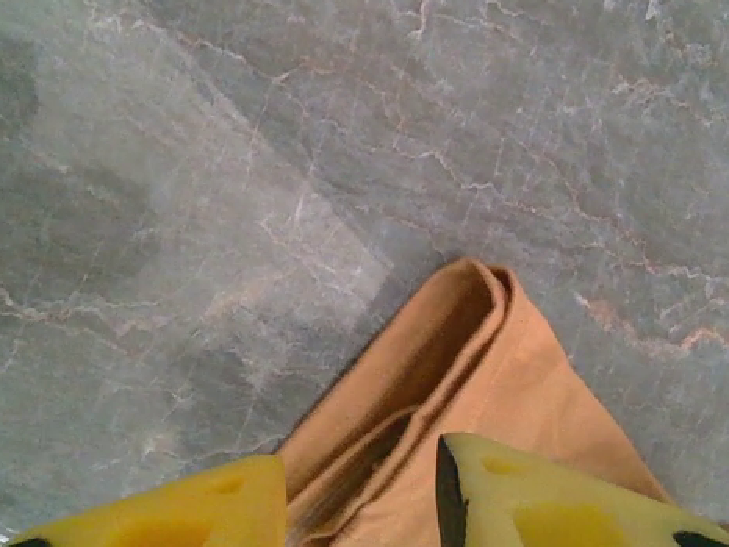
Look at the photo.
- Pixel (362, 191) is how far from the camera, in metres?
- 0.183 m
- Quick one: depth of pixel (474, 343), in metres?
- 0.208 m
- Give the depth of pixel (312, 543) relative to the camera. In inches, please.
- 8.1 in
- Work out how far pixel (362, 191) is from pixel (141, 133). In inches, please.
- 2.6 in
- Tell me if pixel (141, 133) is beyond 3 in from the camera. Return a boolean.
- True
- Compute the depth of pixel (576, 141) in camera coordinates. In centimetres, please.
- 22.7 cm
